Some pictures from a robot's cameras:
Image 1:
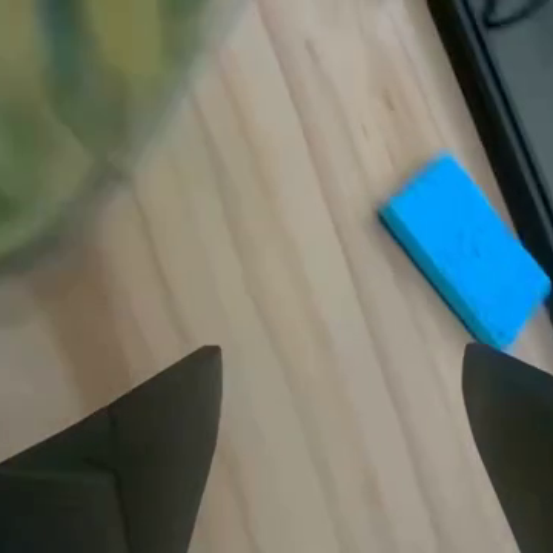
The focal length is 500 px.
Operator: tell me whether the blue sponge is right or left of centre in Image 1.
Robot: right
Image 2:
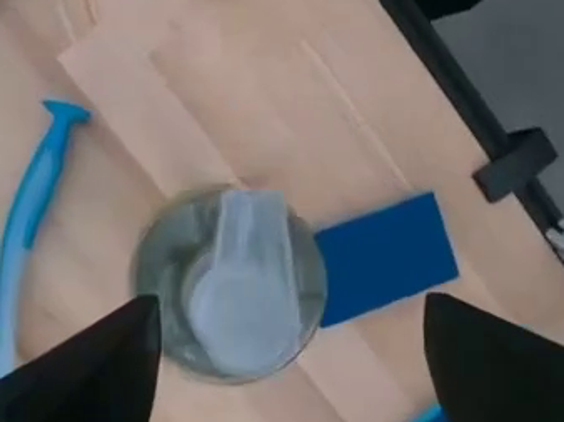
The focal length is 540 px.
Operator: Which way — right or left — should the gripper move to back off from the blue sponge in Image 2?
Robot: left
